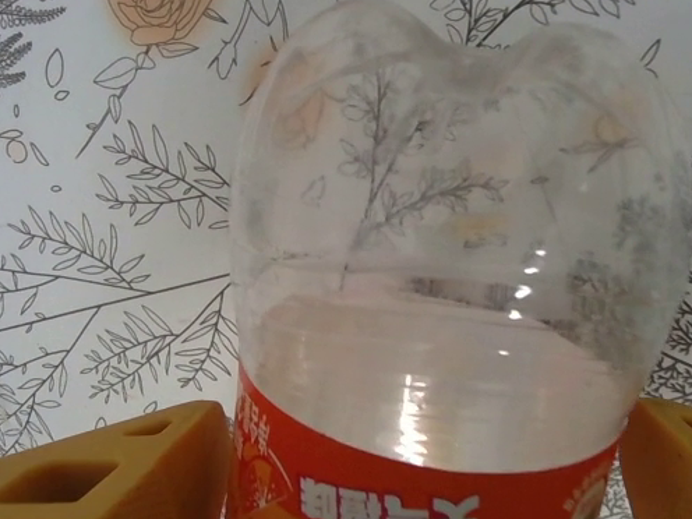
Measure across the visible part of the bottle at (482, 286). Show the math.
Real size ≈ 9.5 cm
Edges: (234, 280), (682, 292)
Size in pixels = √((682 - 234)² + (292 - 280)²) = 448 px
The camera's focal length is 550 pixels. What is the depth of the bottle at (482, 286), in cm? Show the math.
Depth = focal length × real size / size in pixels = 550 × 9.5 / 448 = 11.7 cm
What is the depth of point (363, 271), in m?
0.111
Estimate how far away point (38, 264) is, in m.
0.138
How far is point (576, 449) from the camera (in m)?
0.063
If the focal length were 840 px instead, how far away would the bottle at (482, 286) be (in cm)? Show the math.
Depth = focal length × real size / size in pixels = 840 × 9.5 / 448 = 17.8 cm
